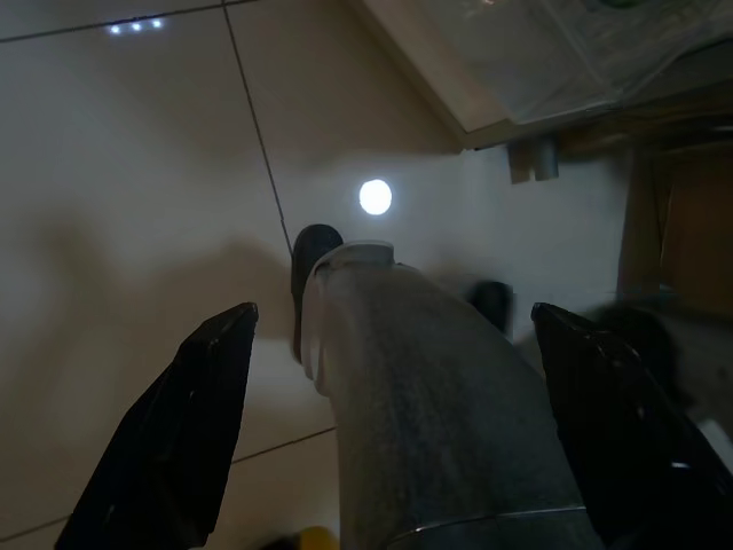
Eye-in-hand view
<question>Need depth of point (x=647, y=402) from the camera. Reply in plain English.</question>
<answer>I'd say 75 mm.</answer>
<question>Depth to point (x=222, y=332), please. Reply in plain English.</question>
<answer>It's roughly 92 mm from the lens.</answer>
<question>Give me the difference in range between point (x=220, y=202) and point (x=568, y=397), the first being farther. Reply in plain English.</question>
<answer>By about 465 mm.</answer>
